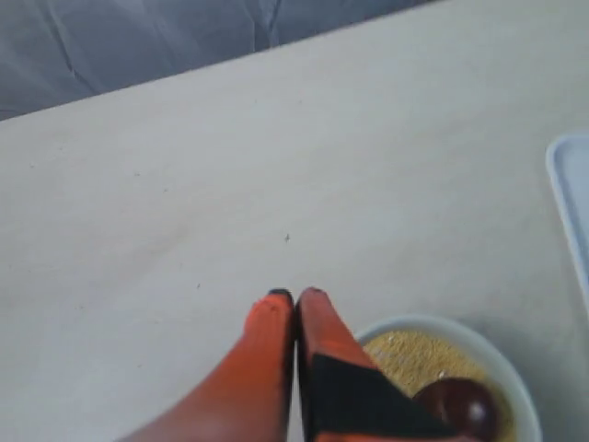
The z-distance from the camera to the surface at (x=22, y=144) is 483 millimeters.
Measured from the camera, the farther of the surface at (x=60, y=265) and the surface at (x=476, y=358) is the surface at (x=60, y=265).
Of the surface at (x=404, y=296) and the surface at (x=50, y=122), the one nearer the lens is the surface at (x=404, y=296).
